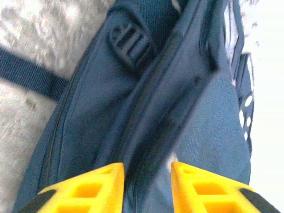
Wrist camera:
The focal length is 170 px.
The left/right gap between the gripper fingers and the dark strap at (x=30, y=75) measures 9 centimeters to the left.
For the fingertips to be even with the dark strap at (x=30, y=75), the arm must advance 7 centimeters.
